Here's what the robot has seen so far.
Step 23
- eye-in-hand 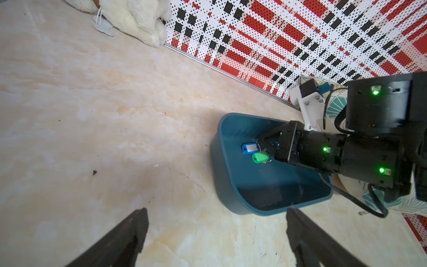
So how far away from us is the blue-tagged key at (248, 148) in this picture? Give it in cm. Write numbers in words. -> Thirty-three centimetres
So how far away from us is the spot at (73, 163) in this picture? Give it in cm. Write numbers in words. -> Nineteen centimetres
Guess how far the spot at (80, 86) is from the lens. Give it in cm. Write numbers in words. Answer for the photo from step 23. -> Twenty-five centimetres
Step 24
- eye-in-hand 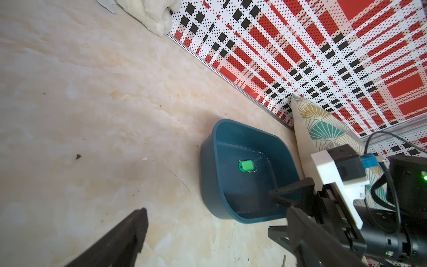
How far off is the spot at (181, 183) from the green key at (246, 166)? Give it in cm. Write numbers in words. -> Sixteen centimetres
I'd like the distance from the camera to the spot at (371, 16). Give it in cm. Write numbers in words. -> Thirty-eight centimetres
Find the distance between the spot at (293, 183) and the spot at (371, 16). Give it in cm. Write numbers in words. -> Forty-six centimetres
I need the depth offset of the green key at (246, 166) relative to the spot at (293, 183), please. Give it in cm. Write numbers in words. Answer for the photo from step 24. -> Eight centimetres
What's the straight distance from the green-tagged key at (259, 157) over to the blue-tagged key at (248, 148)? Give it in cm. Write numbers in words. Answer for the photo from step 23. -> Three centimetres
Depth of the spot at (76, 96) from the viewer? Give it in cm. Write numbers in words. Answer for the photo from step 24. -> Twenty-one centimetres
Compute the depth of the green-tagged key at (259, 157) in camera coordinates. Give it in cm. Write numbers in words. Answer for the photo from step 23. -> Thirty-three centimetres
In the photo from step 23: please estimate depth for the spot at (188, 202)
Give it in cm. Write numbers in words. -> Twenty-three centimetres
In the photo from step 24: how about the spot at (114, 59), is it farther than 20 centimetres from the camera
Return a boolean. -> True
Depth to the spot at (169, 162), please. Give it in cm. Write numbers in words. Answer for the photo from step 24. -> Twenty-five centimetres
